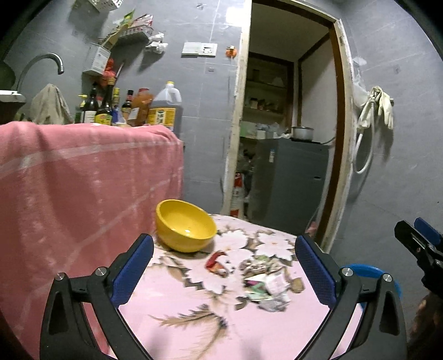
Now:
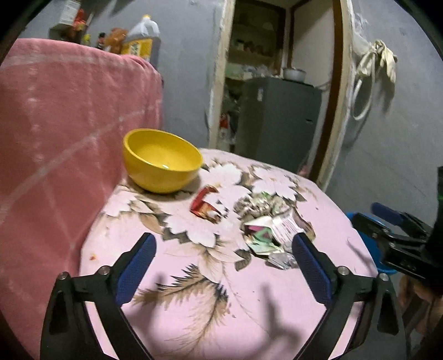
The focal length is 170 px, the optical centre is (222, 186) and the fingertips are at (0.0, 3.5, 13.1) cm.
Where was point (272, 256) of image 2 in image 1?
[264, 302]
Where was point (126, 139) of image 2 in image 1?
[158, 208]
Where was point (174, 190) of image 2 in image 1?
[193, 250]
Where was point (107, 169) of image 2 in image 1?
[142, 228]
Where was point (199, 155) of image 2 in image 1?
[214, 224]
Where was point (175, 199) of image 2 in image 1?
[194, 258]
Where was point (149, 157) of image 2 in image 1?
[175, 223]
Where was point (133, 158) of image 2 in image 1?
[164, 226]
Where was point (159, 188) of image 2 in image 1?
[182, 248]
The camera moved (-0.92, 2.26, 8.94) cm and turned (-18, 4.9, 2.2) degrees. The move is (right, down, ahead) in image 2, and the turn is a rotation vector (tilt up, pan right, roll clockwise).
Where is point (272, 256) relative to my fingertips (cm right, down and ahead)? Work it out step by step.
In image 1: (264, 302)
Lens distortion: too large to triangulate
Depth ~ 18.8 cm
Right of the camera ~ 6.1 cm
Down from the camera ~ 8.5 cm
From the fingertips = (right, down, depth) - fingertips = (6.1, 8.5, 18.8) - (0.0, 3.5, 13.1) = (6.1, 5.0, 5.7) cm
Would the fingertips close on that exact spot? no
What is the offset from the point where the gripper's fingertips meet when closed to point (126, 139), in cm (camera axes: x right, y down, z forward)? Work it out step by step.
In image 1: (158, 208)
Lens distortion: too large to triangulate
Depth ~ 22.6 cm
Right of the camera ~ -14.9 cm
Down from the camera ~ -7.2 cm
From the fingertips = (right, down, depth) - fingertips = (-14.9, -7.2, 22.6) - (0.0, 3.5, 13.1) = (-14.9, -10.7, 9.5) cm
Would the fingertips close on that exact spot? no
